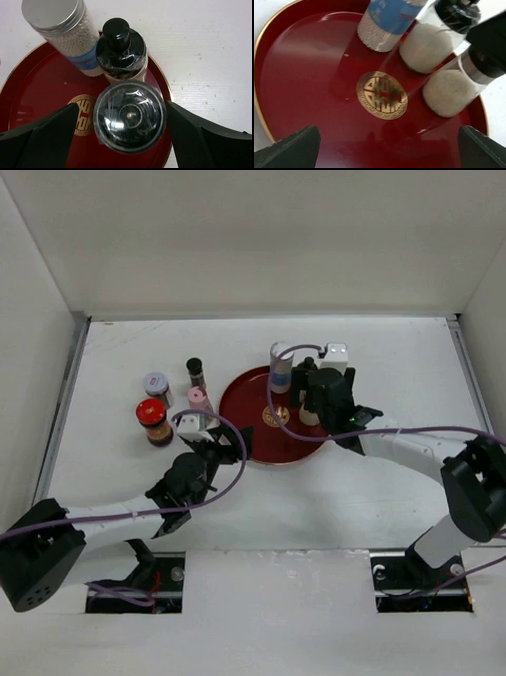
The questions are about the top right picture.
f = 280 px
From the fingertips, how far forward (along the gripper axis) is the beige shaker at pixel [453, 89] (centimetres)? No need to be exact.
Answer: 15 centimetres
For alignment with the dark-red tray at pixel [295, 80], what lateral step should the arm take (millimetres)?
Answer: Left by 104 millimetres
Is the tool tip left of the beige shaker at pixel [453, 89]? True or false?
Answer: True
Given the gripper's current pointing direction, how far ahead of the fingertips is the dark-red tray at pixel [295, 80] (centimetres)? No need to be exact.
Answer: 12 centimetres
